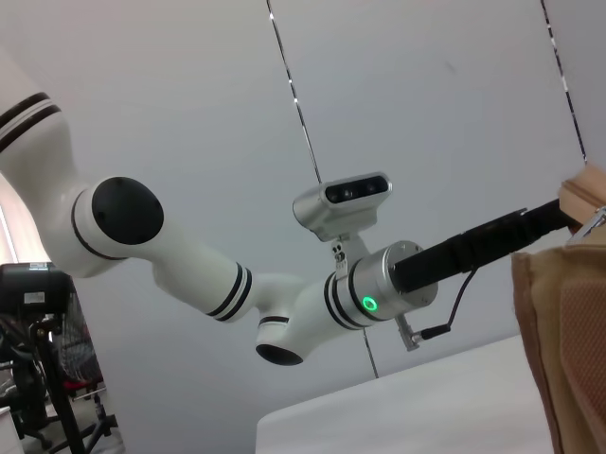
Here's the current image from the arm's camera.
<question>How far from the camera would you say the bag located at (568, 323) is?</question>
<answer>Depth: 26.7 centimetres.</answer>
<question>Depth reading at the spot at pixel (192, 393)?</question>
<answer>Approximately 85.8 centimetres.</answer>
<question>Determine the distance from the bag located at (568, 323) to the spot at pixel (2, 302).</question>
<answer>approx 153.1 centimetres</answer>
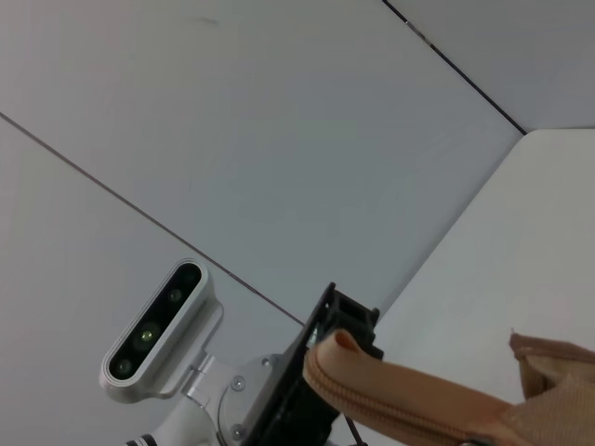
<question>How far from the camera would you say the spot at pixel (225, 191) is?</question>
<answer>Depth: 71.8 centimetres.</answer>
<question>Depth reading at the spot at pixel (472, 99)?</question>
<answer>Approximately 75.6 centimetres.</answer>
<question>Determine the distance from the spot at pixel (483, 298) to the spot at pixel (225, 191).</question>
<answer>approx 33.6 centimetres</answer>
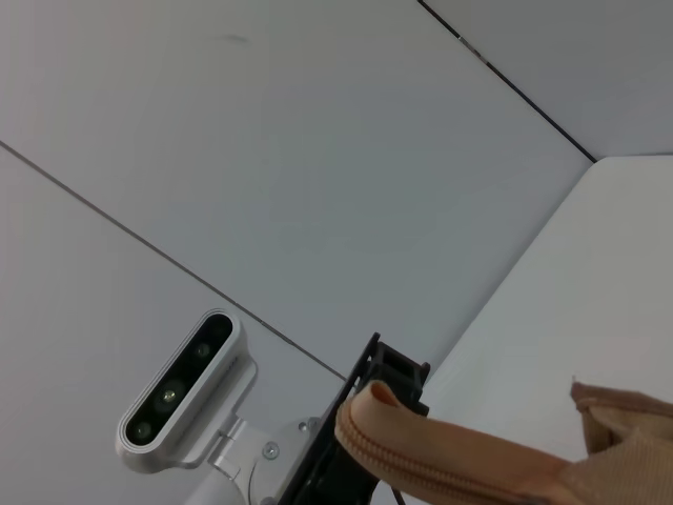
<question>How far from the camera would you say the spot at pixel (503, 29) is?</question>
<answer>Depth: 65.8 centimetres.</answer>
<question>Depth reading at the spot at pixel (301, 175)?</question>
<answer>Approximately 72.0 centimetres.</answer>
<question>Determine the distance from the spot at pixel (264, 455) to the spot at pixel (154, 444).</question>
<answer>approx 5.8 centimetres</answer>
